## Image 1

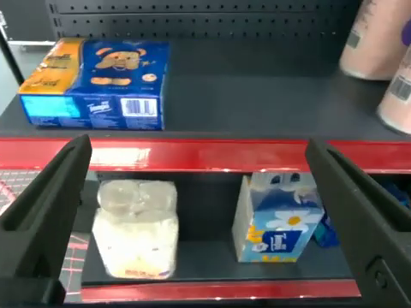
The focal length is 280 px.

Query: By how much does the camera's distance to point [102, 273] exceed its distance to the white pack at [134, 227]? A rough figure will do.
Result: 11 cm
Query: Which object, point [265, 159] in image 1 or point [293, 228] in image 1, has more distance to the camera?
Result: Point [293, 228] in image 1
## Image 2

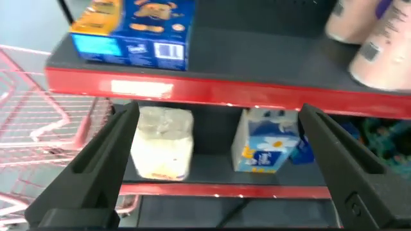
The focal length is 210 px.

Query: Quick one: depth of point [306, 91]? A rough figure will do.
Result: 34 cm
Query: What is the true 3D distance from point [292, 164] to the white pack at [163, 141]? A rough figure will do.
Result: 47 cm
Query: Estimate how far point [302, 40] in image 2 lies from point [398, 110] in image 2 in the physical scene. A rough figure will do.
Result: 21 cm
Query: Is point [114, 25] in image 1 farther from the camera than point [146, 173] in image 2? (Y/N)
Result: N
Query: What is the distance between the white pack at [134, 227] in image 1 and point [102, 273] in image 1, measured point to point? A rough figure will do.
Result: 21 cm
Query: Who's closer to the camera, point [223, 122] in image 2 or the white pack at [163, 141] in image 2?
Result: The white pack at [163, 141] in image 2
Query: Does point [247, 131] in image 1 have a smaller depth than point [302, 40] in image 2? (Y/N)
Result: Y
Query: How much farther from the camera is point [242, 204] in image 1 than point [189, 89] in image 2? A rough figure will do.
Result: 31 cm
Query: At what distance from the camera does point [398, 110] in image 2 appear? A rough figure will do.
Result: 36 cm
